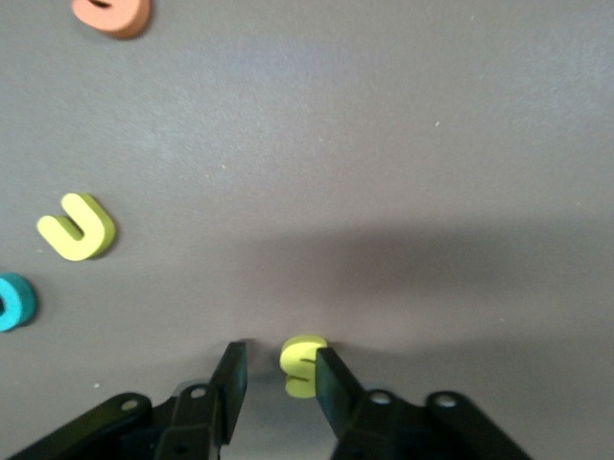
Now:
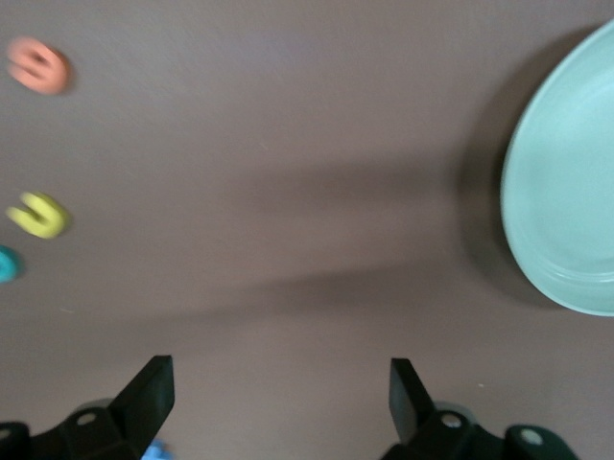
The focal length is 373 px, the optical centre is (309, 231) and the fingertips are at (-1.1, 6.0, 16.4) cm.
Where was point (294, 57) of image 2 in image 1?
out of view
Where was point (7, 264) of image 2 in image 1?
[14, 303]
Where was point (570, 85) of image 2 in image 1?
out of view
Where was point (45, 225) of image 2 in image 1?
[82, 242]
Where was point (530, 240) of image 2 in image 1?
out of view
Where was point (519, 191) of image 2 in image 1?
out of view
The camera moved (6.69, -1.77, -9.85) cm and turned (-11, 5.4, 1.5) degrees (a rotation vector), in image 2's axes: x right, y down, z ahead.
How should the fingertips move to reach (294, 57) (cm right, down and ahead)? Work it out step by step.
Match in image 1: out of view, so can't triangulate
Estimated depth ≈ 22.4 cm
Right of the camera ≈ -0.9 cm
Down from the camera ≈ -10.6 cm
From the fingertips = (right, down, depth) − fingertips = (-0.9, -10.6, 22.4) − (-1.1, 6.0, 16.4) = (0.2, -16.6, 6.0) cm
Between the fingers? no
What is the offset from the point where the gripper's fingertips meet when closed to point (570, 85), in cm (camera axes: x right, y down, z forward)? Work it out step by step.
Match in image 1: out of view, so can't triangulate
Estimated depth ≈ 22.6 cm
Right of the camera ≈ 16.0 cm
Down from the camera ≈ -9.0 cm
From the fingertips = (right, down, depth) − fingertips = (16.0, -9.0, 22.6) − (-1.1, 6.0, 16.4) = (17.1, -15.0, 6.2) cm
Between the fingers? no
